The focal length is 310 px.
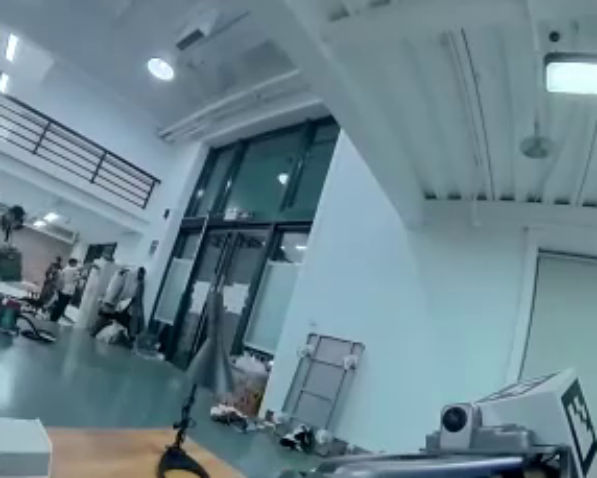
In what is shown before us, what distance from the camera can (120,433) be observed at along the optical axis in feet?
2.51

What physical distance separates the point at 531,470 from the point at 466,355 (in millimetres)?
2529

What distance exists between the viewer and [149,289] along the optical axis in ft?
16.01

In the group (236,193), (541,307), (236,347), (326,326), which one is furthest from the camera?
(236,193)

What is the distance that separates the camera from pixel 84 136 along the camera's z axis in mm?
4664

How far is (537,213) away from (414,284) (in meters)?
1.22

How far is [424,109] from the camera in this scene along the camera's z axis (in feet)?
6.55

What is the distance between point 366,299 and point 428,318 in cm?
61.1

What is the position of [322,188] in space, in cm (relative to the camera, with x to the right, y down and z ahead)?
(30.0, -63.7, 406.7)

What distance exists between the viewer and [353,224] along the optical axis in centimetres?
330.8

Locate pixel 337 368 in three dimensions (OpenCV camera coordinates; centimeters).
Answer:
(36.0, 117.2, 268.8)

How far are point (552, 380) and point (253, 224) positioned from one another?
14.291 ft

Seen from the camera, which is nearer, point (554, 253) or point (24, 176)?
point (554, 253)

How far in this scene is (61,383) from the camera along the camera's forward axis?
207.5 cm

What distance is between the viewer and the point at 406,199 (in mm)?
2644

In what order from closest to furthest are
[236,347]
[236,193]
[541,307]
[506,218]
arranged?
[541,307] → [506,218] → [236,347] → [236,193]

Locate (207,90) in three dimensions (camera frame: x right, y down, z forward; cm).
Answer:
(-143.0, -243.2, 502.0)

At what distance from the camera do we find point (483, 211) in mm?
2582

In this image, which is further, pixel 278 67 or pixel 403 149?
pixel 278 67

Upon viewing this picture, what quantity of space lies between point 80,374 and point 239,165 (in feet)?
12.70

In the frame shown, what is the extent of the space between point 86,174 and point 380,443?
5625 mm

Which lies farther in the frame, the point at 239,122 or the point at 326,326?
the point at 239,122

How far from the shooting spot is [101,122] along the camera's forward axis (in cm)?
485.5
